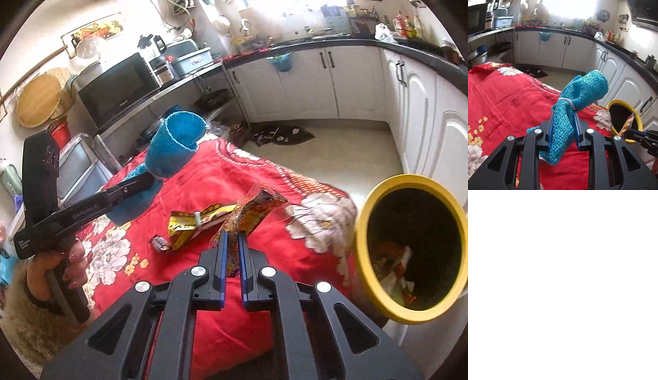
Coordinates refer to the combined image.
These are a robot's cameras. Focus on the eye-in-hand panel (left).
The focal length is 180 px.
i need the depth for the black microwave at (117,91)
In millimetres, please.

661 millimetres

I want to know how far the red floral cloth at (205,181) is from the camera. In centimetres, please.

36.4 centimetres

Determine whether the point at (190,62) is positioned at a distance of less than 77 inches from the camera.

Yes

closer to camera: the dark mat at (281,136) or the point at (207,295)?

The point at (207,295)

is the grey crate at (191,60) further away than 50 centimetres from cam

Yes

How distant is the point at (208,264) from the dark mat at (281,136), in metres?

1.500 metres

